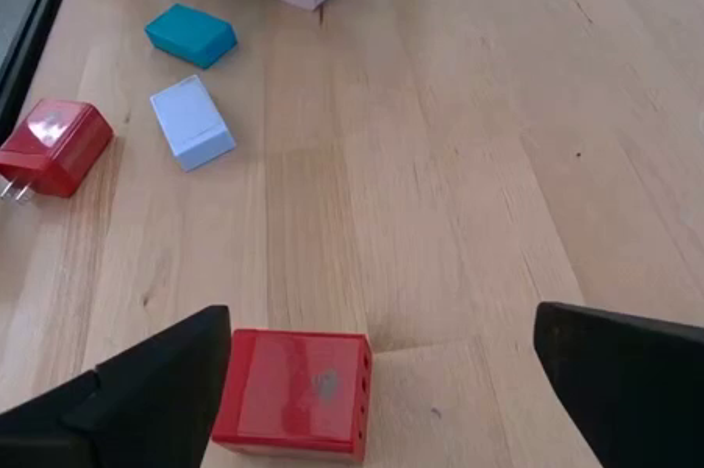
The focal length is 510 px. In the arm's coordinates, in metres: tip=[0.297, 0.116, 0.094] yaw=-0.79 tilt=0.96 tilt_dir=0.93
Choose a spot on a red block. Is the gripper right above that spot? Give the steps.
Red block: at (298, 392)
Spot straight below the gripper: (427, 441)
Offset right in the image ≈ -0.045 m
Offset up in the image ≈ 0.014 m
Image right, in the arm's axes = (cos(yaw), sin(yaw)) = (cos(-0.79), sin(-0.79)) = (0.704, -0.710)
Image up, in the arm's axes = (-sin(yaw), cos(yaw)) = (0.710, 0.704)
Move = offset right · image right + offset up · image up = -0.045 · (0.704, -0.710) + 0.014 · (0.710, 0.704) = (-0.022, 0.042) m
New position = tip + move = (0.297, 0.116) + (-0.022, 0.042) = (0.275, 0.158) m
Length of the move = √((-0.022)² + 0.042²) = 0.047 m
Lined up (within 0.02 m)? 0.047 ≥ 0.02, so no
